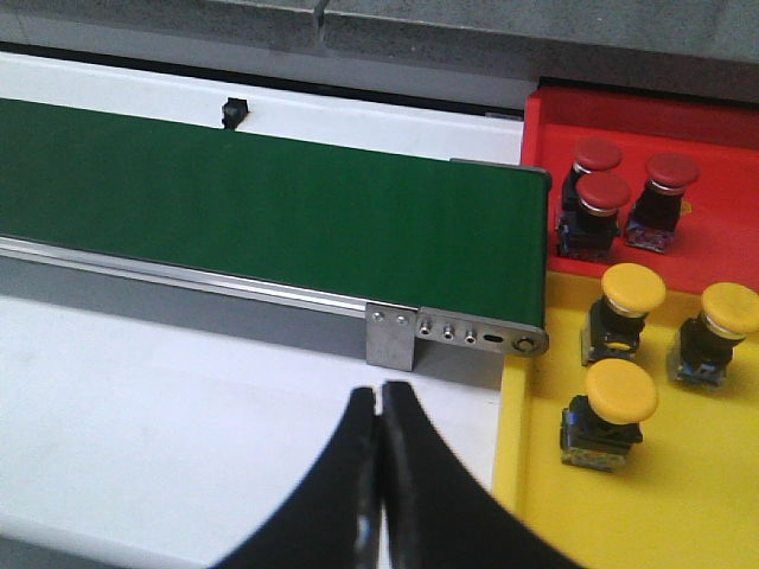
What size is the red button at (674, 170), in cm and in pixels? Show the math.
Physical span ≈ 3.6 cm
Edge pixels: (648, 170), (699, 170)
Span in pixels = 699 - 648 = 51 px
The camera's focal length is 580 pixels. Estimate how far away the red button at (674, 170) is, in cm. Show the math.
Distance = focal length * physical span / span in pixels = 580 * 3.6 / 51 = 40.9 cm
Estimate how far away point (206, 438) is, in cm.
38.1
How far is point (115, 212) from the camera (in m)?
0.418
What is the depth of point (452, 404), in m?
0.396
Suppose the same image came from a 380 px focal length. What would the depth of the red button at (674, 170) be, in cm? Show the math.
Distance = focal length * physical span / span in pixels = 380 * 3.6 / 51 = 26.8 cm
